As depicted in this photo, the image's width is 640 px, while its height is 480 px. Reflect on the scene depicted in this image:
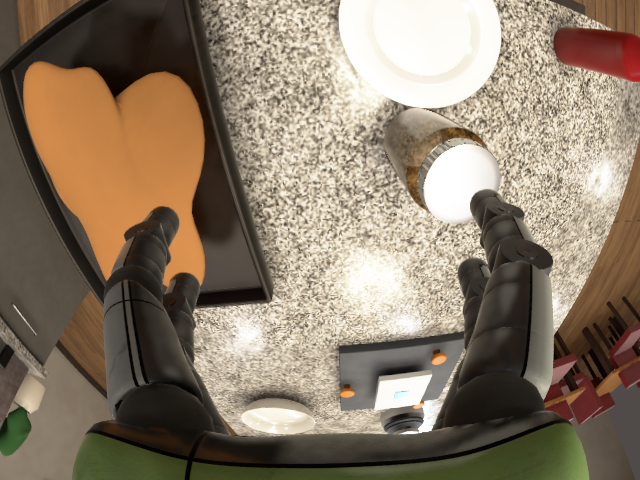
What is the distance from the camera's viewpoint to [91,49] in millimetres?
332

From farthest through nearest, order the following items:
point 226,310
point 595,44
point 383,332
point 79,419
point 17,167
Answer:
1. point 79,419
2. point 17,167
3. point 383,332
4. point 226,310
5. point 595,44

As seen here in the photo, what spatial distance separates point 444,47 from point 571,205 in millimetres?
477

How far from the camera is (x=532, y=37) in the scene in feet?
1.12

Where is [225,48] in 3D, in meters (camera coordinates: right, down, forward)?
(-0.141, -0.286, 0.372)

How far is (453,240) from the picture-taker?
1.889 feet

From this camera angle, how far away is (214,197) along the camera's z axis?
50.5cm

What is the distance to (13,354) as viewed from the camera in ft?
3.23

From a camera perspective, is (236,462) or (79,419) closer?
(236,462)

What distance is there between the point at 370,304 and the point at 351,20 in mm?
565

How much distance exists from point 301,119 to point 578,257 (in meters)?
0.80

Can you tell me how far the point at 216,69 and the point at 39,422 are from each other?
389.7 centimetres

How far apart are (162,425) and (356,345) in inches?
30.16

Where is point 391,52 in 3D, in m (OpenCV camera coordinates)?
(0.106, -0.277, 0.378)

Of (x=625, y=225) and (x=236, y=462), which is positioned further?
(x=625, y=225)

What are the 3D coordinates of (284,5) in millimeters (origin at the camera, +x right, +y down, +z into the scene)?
(-51, -337, 340)

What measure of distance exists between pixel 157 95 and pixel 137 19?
18.7 cm

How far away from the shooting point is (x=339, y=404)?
97.1 cm

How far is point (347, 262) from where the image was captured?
601 mm

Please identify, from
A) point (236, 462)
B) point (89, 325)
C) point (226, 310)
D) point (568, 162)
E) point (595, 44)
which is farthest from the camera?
point (89, 325)

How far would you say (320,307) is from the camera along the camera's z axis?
2.208ft

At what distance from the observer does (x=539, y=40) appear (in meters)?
0.34

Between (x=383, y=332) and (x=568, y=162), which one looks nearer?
(x=568, y=162)
